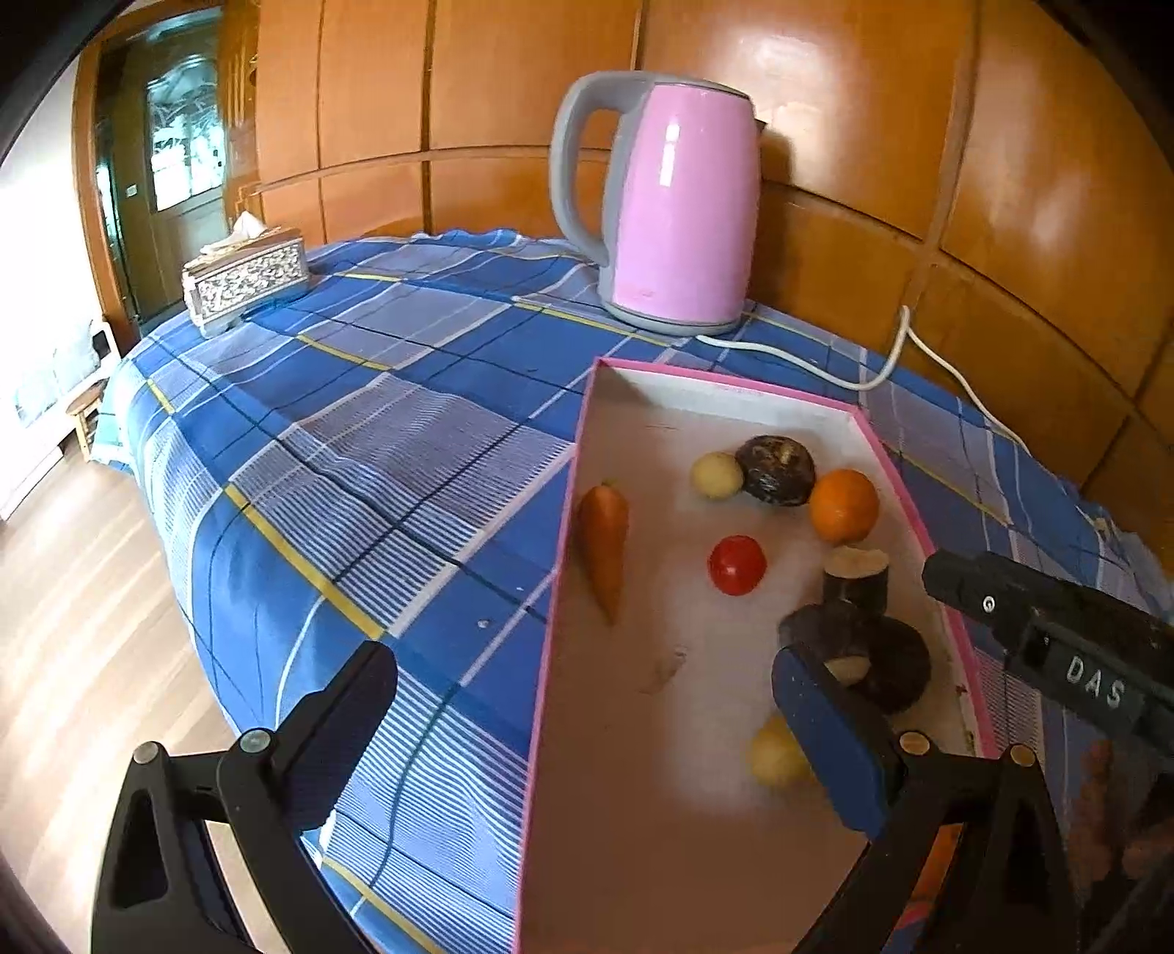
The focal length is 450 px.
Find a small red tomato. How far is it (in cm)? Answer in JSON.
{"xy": [735, 561], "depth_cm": 18.0}
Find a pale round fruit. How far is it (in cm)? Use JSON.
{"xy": [715, 475], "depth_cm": 22.0}
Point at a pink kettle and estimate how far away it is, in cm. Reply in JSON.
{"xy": [674, 249], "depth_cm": 32.7}
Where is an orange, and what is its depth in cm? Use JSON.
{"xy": [845, 505], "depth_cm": 19.7}
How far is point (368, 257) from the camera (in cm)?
56.8
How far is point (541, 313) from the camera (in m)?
0.398
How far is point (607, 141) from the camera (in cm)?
44.0
